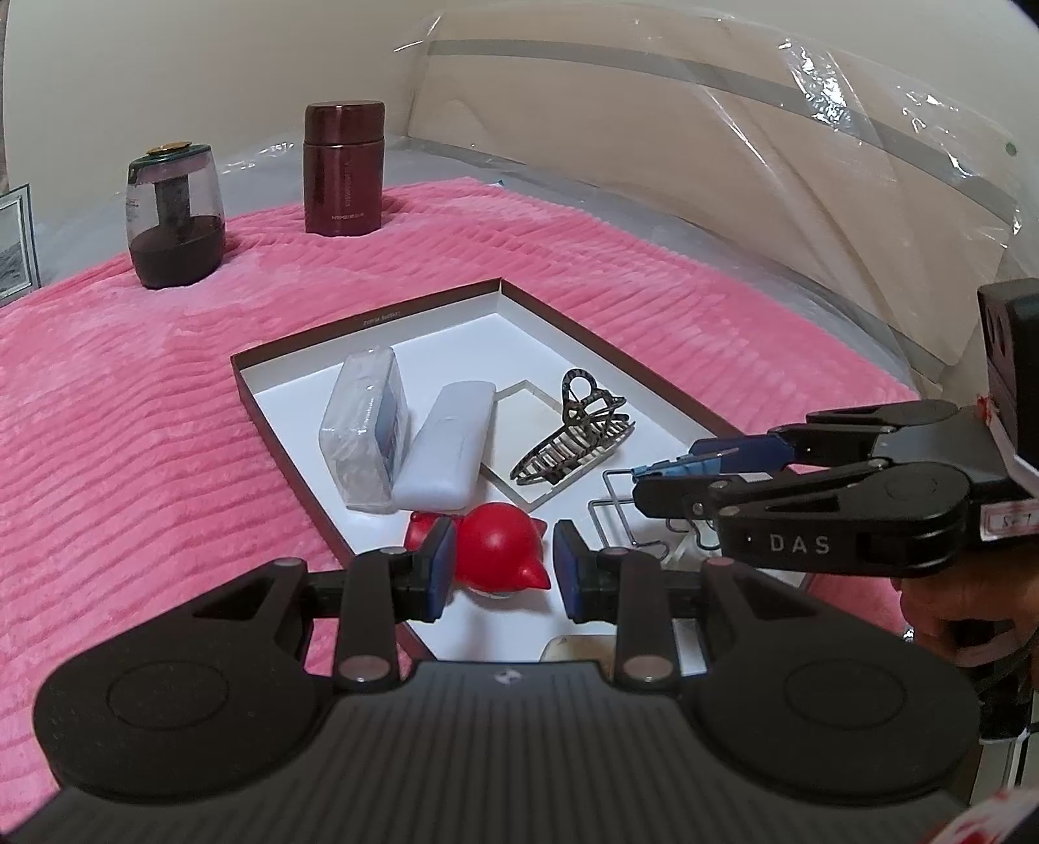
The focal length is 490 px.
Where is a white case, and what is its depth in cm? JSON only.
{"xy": [445, 452], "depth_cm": 24.0}
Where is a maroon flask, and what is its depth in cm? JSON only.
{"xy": [344, 169], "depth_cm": 55.4}
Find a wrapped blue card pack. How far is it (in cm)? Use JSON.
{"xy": [368, 425], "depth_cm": 23.4}
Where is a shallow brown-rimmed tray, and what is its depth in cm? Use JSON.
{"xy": [589, 341], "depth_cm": 38.7}
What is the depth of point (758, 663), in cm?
5.6
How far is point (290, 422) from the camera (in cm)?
30.2
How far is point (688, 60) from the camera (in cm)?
73.9
